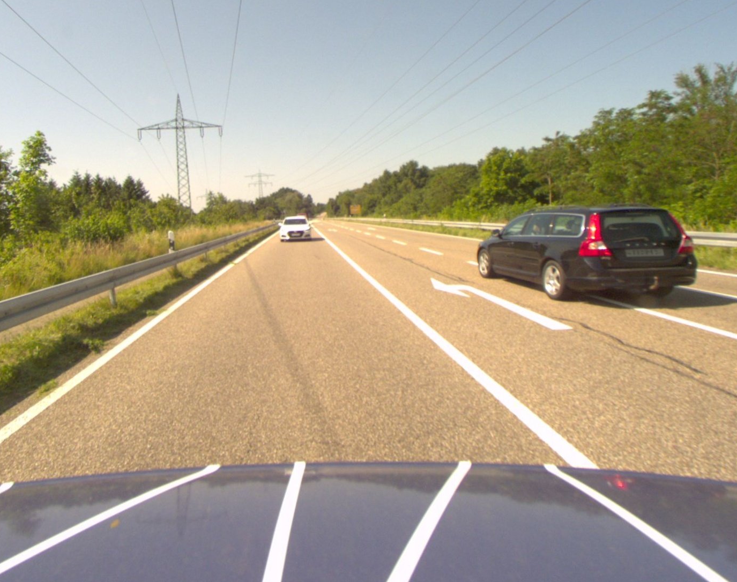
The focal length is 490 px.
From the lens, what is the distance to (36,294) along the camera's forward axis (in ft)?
35.6

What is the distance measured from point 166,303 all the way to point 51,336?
2510 millimetres

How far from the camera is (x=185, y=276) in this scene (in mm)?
12702

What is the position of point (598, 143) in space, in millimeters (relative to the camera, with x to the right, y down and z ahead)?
(14458, -9605, 32638)

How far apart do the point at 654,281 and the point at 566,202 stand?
28432 mm

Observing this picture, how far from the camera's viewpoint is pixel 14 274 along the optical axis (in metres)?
10.5

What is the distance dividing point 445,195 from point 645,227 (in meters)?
52.8

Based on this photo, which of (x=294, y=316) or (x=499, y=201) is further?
(x=499, y=201)

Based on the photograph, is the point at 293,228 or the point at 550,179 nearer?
the point at 293,228

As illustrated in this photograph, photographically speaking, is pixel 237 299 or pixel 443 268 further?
pixel 443 268

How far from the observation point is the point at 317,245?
25.1m

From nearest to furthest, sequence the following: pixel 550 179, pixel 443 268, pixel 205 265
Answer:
pixel 443 268 → pixel 205 265 → pixel 550 179

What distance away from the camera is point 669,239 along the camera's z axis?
637cm

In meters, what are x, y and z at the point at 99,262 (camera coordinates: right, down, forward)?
(-8.59, -0.87, 14.51)

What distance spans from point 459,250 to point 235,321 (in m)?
13.5

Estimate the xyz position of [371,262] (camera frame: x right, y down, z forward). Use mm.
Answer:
(-9, -968, 15968)

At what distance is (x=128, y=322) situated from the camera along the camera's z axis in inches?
293

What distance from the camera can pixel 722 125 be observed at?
26.7m

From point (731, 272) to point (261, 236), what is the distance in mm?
31162

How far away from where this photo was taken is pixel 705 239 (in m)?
6.25

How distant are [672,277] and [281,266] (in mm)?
11335

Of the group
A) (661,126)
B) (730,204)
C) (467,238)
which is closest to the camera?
(730,204)

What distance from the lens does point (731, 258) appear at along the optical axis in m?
6.25
